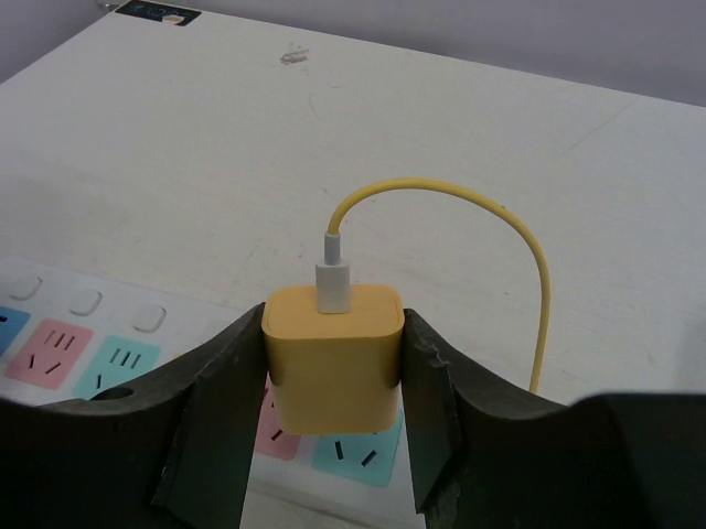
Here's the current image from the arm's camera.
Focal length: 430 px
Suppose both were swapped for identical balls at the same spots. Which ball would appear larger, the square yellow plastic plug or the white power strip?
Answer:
the square yellow plastic plug
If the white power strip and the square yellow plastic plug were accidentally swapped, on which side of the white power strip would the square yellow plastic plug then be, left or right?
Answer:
left
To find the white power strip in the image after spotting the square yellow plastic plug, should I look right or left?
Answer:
left
